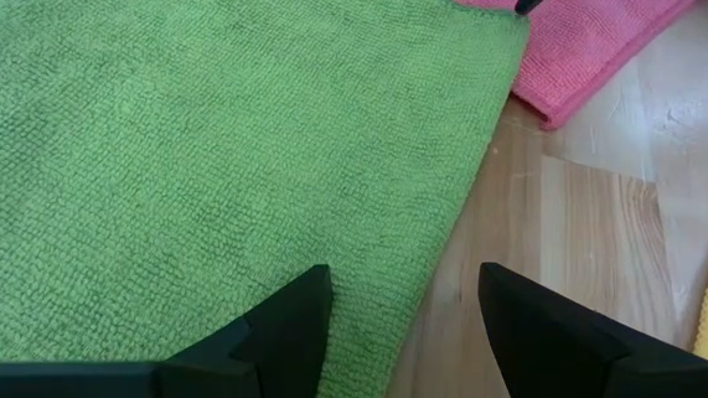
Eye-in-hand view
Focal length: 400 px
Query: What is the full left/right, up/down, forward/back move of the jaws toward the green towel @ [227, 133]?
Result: 5.3 cm left, 3.6 cm up and 2.9 cm forward from the fingertips.
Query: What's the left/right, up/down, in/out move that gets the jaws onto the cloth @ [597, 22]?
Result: Estimate: 8.9 cm right, 7.4 cm up and 9.0 cm forward.
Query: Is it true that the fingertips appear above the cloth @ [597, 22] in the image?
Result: No.
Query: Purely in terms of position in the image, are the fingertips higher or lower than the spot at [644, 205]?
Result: In the image, the fingertips appear lower than the spot at [644, 205].
